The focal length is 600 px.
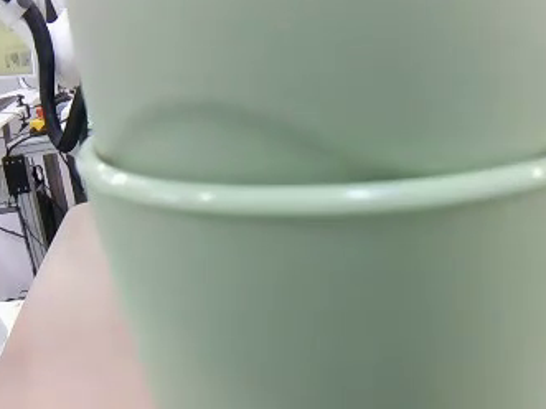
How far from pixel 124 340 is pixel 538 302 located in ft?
1.857

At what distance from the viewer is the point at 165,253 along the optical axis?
0.206 feet

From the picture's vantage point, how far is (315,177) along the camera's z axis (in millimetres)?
57

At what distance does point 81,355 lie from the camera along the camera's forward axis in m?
0.562

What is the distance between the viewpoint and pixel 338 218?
0.180ft

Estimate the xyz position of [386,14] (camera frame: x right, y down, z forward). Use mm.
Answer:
(10, -17, 50)

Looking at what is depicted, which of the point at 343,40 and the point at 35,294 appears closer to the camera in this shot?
the point at 343,40

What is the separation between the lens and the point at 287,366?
2.51 inches

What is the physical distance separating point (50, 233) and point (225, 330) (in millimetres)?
2748

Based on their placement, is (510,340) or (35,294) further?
(35,294)

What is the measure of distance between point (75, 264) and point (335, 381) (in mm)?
757

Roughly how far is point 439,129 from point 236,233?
2.2 centimetres

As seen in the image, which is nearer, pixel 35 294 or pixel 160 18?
pixel 160 18

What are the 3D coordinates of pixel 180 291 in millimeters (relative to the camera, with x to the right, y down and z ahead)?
(-10, 9, 64)

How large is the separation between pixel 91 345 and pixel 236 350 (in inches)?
21.92

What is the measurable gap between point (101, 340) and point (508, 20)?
592mm

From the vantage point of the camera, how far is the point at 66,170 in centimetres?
275.8

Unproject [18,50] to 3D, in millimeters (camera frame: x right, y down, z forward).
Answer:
(-1466, -885, 3134)

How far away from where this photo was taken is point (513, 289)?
0.060 meters

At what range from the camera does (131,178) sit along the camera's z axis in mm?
63

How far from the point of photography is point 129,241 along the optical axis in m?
0.066
